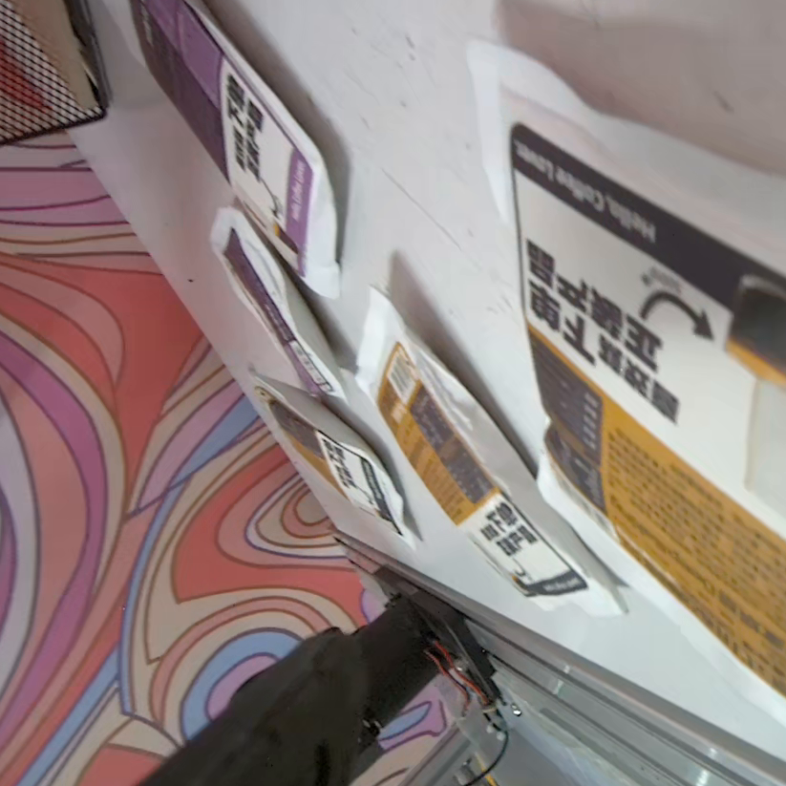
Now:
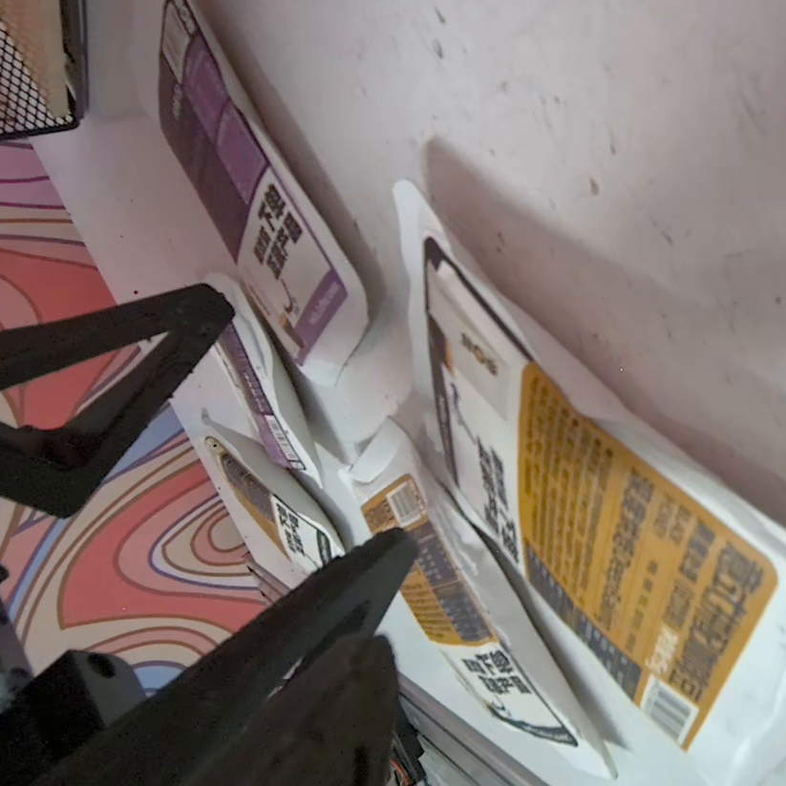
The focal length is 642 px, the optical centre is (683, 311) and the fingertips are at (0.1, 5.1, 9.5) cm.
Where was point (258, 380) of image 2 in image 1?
[276, 306]
